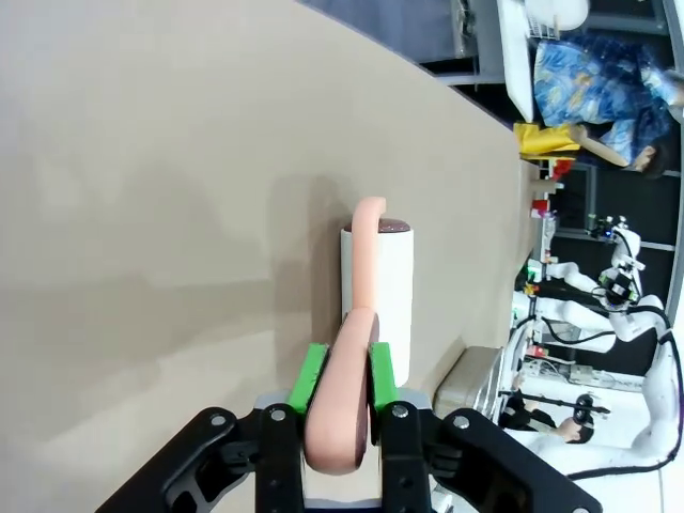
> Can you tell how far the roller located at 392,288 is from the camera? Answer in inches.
8.7 in.
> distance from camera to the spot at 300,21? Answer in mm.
186 mm.
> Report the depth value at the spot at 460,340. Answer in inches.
21.0 in.
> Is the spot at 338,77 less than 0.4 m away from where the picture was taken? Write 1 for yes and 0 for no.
1
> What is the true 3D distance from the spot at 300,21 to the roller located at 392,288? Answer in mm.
160 mm.
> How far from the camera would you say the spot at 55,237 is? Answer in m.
0.101 m.
